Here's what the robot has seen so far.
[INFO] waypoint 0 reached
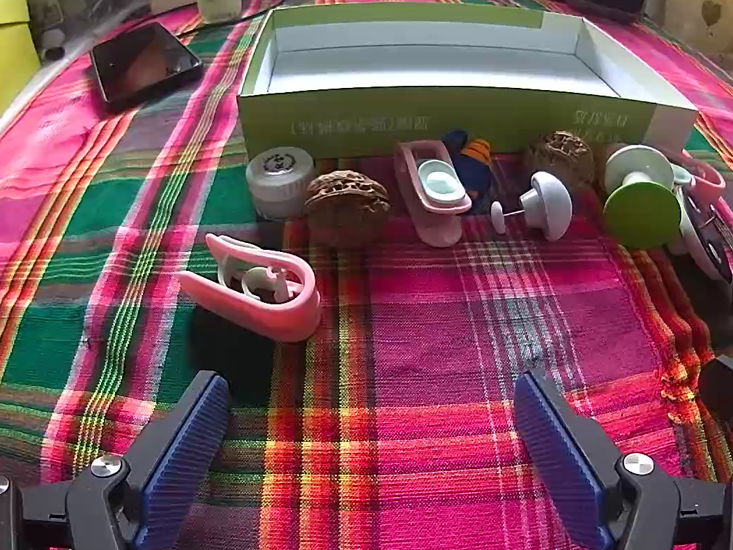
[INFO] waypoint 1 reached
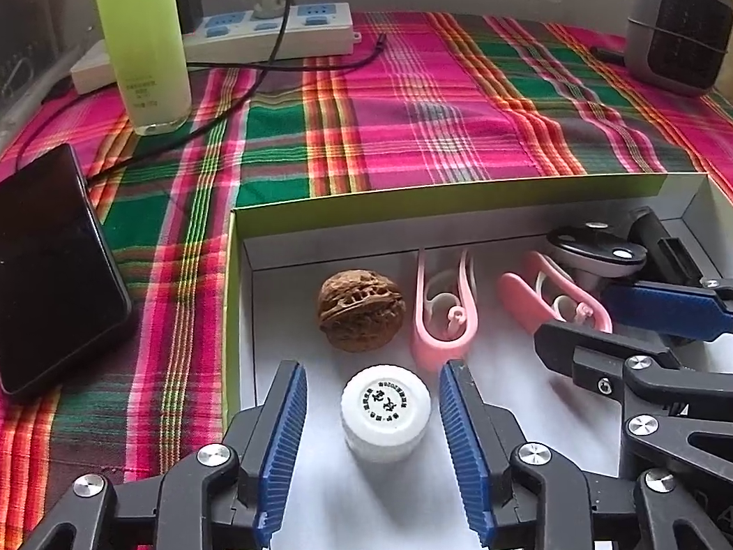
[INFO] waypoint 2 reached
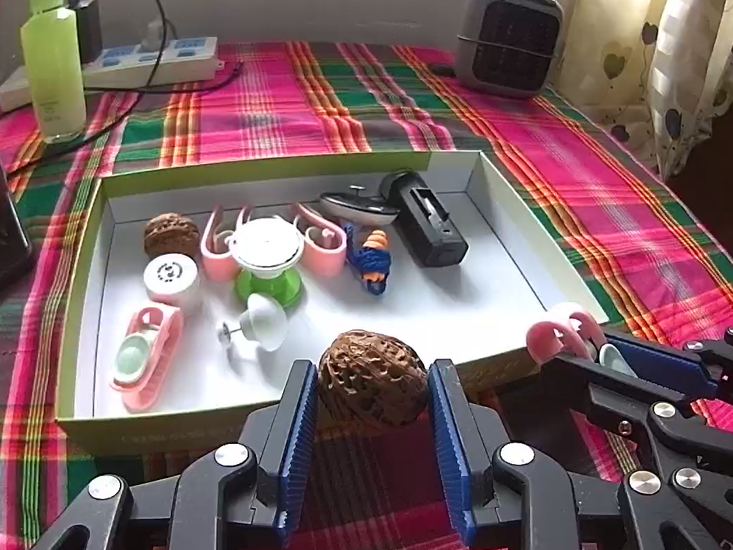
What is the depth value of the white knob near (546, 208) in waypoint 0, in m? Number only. 0.14
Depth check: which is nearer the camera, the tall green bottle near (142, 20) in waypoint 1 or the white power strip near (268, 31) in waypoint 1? tall green bottle
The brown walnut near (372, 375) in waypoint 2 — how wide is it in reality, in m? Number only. 0.03
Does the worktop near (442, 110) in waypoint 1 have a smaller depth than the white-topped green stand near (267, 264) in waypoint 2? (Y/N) N.
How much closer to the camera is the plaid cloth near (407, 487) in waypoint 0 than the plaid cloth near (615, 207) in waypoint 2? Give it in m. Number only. 0.23
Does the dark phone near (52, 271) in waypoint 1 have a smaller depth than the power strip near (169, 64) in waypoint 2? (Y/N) Y.
